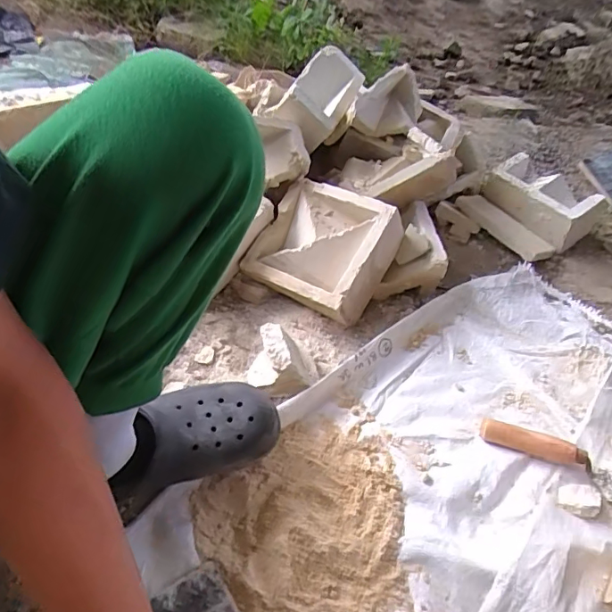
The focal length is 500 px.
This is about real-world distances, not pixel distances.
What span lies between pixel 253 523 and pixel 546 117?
1.782m

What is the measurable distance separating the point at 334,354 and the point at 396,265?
197 millimetres

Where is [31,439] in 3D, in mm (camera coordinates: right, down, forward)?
(-155, 76, 285)

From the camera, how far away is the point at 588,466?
67.4cm

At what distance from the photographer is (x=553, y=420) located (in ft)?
2.432

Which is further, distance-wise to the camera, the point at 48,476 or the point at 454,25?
the point at 454,25

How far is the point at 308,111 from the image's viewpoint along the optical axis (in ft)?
2.702

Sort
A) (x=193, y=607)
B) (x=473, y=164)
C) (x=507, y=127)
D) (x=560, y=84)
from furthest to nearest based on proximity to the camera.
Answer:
1. (x=560, y=84)
2. (x=507, y=127)
3. (x=473, y=164)
4. (x=193, y=607)

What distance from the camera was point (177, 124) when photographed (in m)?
0.283

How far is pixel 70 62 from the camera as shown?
1307 millimetres

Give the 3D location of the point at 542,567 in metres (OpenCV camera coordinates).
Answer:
(0.272, 0.300, 0.578)

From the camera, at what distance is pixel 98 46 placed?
135.6cm

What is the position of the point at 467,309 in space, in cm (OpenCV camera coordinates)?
(27.3, 0.5, 85.4)

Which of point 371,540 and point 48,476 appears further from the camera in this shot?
point 371,540

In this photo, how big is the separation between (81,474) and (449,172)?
75.6 cm

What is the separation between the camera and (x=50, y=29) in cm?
140.6

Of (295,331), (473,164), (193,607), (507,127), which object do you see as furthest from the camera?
(507,127)

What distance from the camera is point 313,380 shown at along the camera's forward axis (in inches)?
27.75

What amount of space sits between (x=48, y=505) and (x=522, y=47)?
2806 millimetres

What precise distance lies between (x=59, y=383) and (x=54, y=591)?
0.121 metres

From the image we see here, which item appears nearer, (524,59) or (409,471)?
(409,471)

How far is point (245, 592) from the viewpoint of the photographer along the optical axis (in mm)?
556

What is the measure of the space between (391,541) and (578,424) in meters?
0.341
